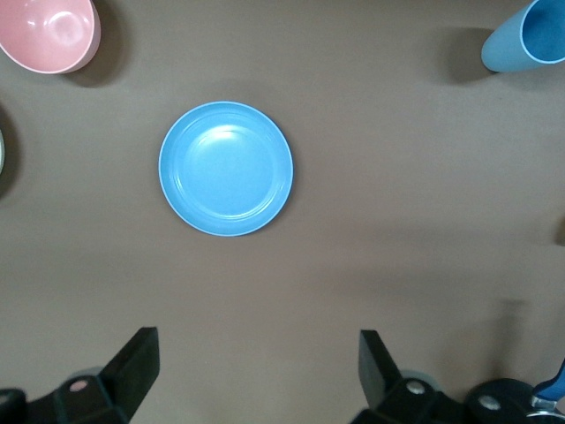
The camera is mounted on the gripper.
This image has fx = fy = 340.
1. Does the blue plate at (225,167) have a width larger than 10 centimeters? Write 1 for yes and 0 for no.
1
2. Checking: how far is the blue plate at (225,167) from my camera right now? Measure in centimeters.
52.2 centimeters
